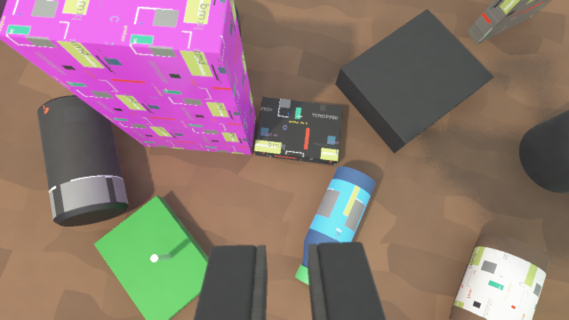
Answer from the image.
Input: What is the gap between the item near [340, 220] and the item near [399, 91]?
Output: 51 mm
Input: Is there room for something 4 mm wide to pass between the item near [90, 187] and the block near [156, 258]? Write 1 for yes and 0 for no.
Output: 1
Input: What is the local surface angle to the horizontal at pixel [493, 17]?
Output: 90°
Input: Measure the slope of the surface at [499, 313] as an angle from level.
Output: 19°
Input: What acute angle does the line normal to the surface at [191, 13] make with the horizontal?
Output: 90°
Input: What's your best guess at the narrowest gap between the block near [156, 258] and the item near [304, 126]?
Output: 109 mm
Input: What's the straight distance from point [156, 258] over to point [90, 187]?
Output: 93 mm
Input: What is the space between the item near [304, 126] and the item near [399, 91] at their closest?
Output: 19 mm
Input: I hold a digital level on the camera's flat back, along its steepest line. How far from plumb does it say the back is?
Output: 76°
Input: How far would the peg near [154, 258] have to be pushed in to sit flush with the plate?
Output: 41 mm
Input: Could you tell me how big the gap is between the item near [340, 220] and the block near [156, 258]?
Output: 76 mm
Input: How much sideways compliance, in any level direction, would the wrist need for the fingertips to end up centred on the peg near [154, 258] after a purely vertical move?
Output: 114 mm
